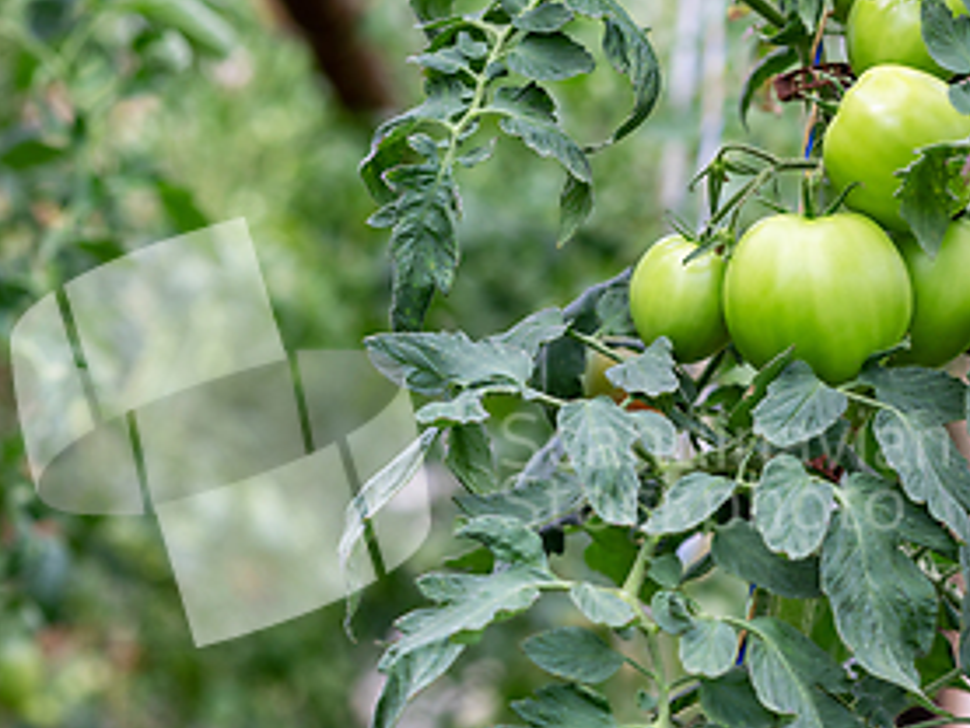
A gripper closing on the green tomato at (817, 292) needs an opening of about 2.7 inches.
